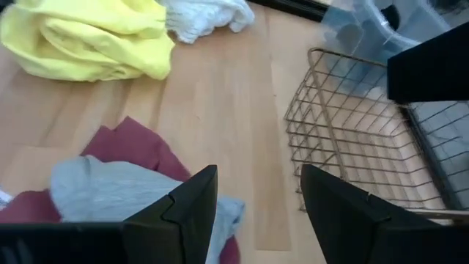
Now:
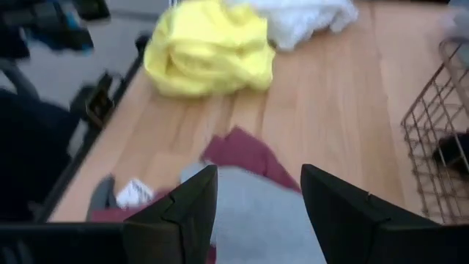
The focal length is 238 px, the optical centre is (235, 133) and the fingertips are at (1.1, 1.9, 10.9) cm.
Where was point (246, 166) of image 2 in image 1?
[136, 160]
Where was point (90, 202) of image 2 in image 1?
out of view
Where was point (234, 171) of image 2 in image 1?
[122, 166]
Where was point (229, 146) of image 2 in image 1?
[119, 138]
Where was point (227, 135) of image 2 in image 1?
[117, 126]
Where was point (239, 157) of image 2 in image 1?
[129, 150]
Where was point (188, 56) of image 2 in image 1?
[66, 34]
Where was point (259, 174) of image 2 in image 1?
[149, 169]
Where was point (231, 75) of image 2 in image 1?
[122, 62]
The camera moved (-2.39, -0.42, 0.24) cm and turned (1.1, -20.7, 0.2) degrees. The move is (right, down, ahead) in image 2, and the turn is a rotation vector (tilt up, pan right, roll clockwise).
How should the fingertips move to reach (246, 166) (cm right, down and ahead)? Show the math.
In image 1: (136, 160)
Lens distortion: small
With the camera's turn undone = (136, 160) rotated by (-1.1, 20.7, -0.2) degrees = (227, 163)
Parallax in x = 227 - 246 = -19 px
Pixels from centre = 227 - 235 = -8 px
Depth = (focal length * move right - pixels from centre * move ahead) / parallax = (238 * (-2.39) - (-8) * 0.24) / (-19) = (-568.82 - (-1.92)) / (-19) = -566.9 / (-19) = 29.8 cm
Right of the camera = (x - centre x) * depth / focal length = (246 - 235) * 29.8 / 238 = 1.4 cm
Down from the camera = (y - centre y) * depth / focal length = (166 - 133) * 29.8 / 238 = 4.1 cm
From the fingertips = (right, down, depth) - fingertips = (1.4, 4.1, 29.8) - (1.1, 1.9, 10.9) = (0.3, 2.2, 18.9) cm
Between the fingers? no
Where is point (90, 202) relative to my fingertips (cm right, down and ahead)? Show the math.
In image 1: out of view, so can't triangulate
Depth by eye ≈ 28.7 cm
Right of the camera ≈ -17.7 cm
Down from the camera ≈ 8.4 cm
From the fingertips = (right, down, depth) - fingertips = (-17.7, 8.4, 28.7) - (1.1, 1.9, 10.9) = (-18.8, 6.5, 17.8) cm
Between the fingers? no
